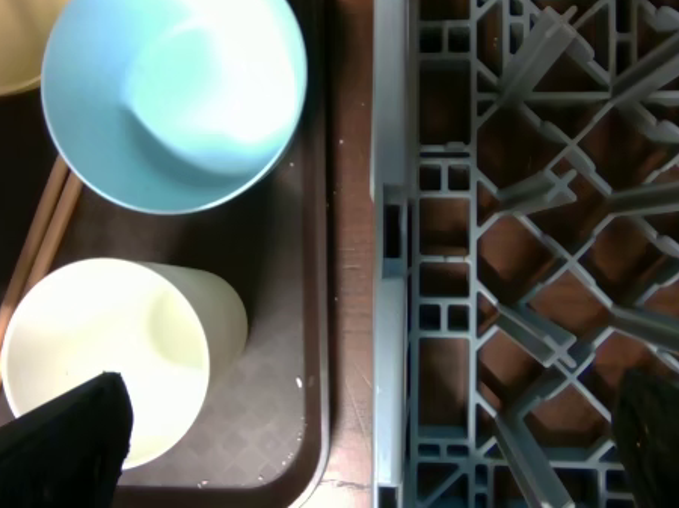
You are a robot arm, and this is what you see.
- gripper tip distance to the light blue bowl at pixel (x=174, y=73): 21.9 cm
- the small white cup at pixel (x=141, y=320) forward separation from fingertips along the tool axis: 13.3 cm
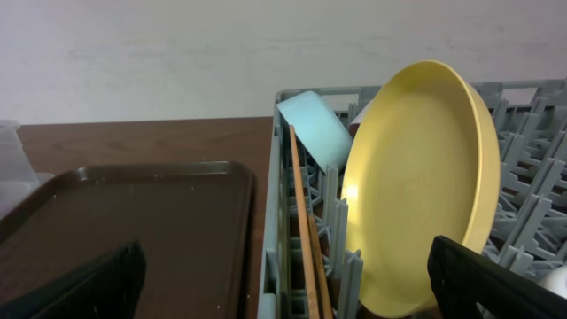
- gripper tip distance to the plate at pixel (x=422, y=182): 16.3 cm
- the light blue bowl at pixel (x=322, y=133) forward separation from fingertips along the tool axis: 22.8 cm
